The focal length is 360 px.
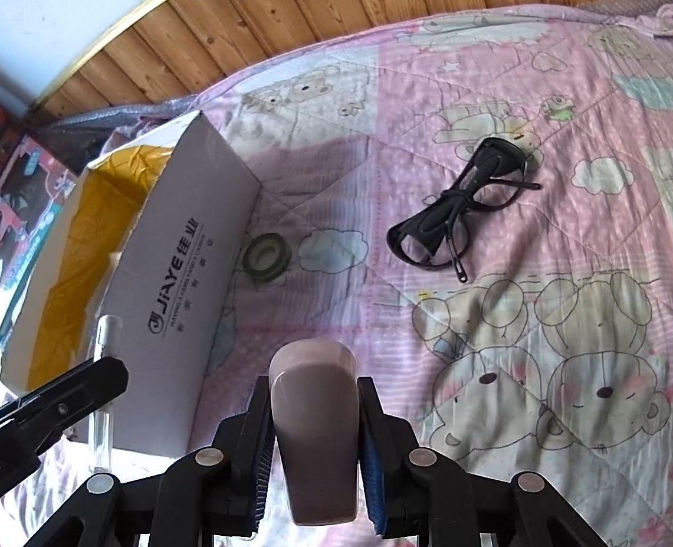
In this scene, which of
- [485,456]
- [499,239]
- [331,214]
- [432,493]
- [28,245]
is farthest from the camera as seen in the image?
[28,245]

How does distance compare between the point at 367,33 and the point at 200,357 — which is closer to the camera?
the point at 200,357

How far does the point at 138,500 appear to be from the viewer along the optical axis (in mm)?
62

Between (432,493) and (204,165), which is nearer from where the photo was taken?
(432,493)

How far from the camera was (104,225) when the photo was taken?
42.8 cm

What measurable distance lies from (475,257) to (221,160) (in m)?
0.252

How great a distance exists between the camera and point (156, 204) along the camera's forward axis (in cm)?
26.4

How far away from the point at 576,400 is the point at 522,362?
49 mm

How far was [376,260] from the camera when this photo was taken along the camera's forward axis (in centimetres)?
30.2

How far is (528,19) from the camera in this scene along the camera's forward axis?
1.263 ft

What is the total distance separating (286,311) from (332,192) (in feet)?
0.427

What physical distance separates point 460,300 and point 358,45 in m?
0.432

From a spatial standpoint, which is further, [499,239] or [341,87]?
[341,87]

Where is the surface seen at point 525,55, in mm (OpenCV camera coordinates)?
(246, -281, 360)

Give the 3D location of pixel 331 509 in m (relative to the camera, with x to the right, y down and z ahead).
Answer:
(-0.001, 0.072, 0.095)

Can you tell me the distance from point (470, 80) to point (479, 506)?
433 millimetres

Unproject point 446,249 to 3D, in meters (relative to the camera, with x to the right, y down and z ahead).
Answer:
(0.088, -0.019, 0.279)

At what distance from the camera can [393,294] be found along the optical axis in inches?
11.06

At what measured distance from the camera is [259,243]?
0.353 m

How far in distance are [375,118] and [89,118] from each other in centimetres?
65.3

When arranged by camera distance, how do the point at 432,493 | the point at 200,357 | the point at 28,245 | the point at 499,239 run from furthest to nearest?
the point at 28,245
the point at 200,357
the point at 499,239
the point at 432,493

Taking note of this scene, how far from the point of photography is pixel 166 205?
27.4 centimetres

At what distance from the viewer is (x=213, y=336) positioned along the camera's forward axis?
1.078ft
